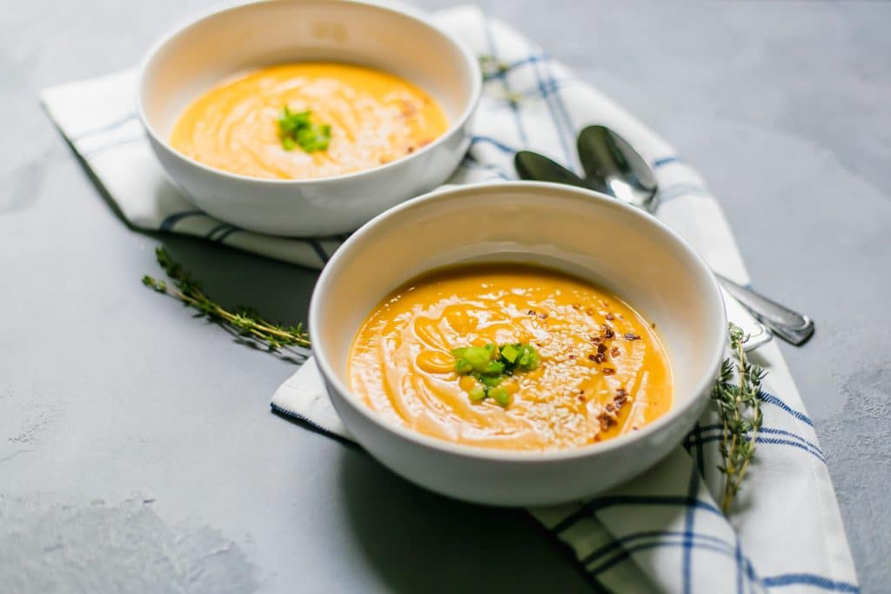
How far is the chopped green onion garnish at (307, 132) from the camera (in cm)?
78.8
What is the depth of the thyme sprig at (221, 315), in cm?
72.0
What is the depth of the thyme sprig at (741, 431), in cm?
65.7
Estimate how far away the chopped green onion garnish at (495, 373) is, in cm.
64.8
